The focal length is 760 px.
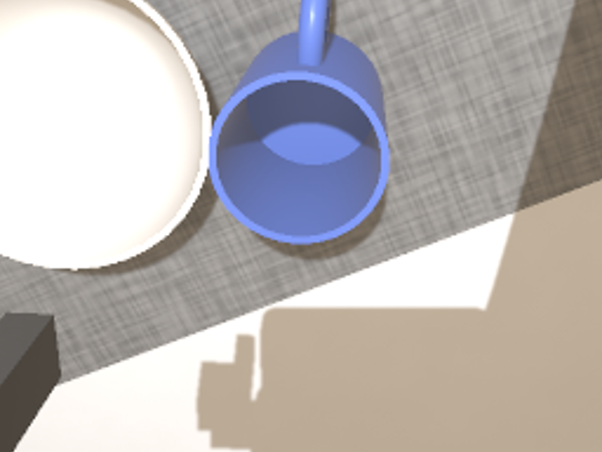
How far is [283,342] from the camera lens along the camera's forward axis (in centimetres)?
41.3

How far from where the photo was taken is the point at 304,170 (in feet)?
1.173

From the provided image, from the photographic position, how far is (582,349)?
402 mm

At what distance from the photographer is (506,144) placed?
1.174 ft

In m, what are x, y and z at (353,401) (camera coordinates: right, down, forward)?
(0.030, 0.096, 0.426)

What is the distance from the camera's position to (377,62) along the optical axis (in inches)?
13.64

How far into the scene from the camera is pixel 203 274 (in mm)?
399

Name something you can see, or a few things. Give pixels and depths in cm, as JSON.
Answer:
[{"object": "bowl", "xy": [48, 111], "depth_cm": 36.4}, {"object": "mug", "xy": [304, 130], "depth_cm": 35.8}]

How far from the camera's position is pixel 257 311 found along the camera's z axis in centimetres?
40.7

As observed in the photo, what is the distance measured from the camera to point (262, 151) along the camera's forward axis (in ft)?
1.157
